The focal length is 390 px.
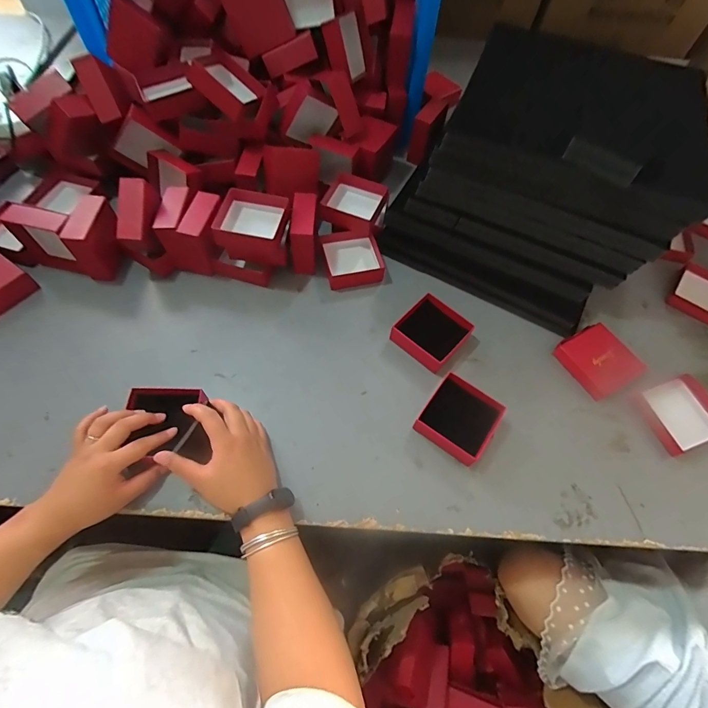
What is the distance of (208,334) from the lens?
580 mm

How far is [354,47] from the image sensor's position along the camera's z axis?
26.47 inches

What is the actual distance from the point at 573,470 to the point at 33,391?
741 mm

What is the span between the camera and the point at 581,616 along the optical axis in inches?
20.62

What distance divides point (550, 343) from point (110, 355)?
2.185ft

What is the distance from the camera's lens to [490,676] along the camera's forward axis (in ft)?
2.381

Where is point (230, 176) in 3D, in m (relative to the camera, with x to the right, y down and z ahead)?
(-0.205, -0.295, 0.644)

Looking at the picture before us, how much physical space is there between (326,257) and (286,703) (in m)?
0.569

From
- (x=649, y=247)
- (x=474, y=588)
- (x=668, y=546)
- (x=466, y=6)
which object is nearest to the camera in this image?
(x=668, y=546)

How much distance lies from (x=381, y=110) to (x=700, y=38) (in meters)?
1.253

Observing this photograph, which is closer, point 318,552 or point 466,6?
point 318,552

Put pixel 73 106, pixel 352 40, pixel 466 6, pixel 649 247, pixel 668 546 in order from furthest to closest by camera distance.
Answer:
1. pixel 466 6
2. pixel 352 40
3. pixel 73 106
4. pixel 649 247
5. pixel 668 546

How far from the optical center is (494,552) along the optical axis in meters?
0.626

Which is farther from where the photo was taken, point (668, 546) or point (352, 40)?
point (352, 40)

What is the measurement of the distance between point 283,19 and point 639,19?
1.119 meters

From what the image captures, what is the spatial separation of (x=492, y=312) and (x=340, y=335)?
0.250 meters

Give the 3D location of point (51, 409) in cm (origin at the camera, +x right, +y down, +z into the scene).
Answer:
(-40.3, 7.4, 51.6)

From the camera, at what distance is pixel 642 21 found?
1.156m

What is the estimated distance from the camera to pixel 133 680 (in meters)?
0.239

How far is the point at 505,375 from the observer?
1.890 feet

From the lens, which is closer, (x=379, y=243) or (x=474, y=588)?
(x=379, y=243)

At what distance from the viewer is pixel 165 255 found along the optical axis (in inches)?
23.42

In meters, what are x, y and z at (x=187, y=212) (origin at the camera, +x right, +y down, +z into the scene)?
(-0.252, -0.214, 0.587)
